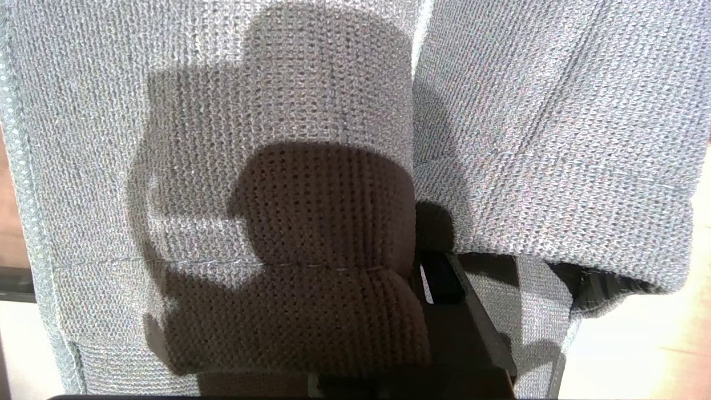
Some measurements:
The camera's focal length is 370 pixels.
- How far from point (679, 337) is point (654, 384) (cm)? Just the number.
= 8.4
- What is the Euclidean distance between point (617, 352) and point (702, 327) (cm)? Just the number.
= 13.8
- I'm checking: point (681, 303) further than 26 centimeters from the camera?
= yes
